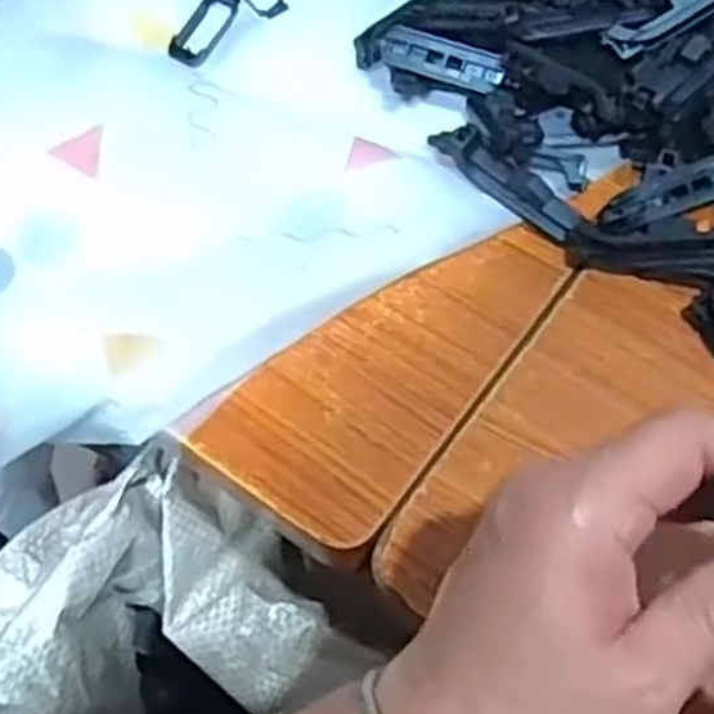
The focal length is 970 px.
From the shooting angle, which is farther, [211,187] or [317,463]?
[211,187]

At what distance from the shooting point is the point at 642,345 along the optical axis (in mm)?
409

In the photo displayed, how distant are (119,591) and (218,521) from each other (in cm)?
5.7

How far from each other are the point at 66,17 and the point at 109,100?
5.4cm

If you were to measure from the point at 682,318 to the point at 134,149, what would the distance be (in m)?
0.255

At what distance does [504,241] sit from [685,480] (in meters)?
0.204

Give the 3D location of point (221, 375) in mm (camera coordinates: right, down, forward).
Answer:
(-56, 7, 406)

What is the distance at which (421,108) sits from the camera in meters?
0.476

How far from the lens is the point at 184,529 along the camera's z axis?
0.478 meters

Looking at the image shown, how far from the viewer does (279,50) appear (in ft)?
1.594

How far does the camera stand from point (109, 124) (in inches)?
17.43

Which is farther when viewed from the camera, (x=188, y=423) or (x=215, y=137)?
(x=215, y=137)

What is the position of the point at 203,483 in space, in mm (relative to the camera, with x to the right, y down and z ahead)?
(-78, 64, 500)

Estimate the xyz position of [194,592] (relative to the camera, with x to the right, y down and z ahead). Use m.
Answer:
(-0.080, 0.116, 0.485)

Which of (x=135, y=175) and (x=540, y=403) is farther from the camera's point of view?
(x=135, y=175)

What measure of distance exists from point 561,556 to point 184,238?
0.244 m

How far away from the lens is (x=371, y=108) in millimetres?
470

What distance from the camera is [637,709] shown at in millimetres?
240

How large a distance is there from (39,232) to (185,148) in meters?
0.075

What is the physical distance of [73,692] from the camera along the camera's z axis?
422mm

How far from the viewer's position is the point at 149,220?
16.91 inches
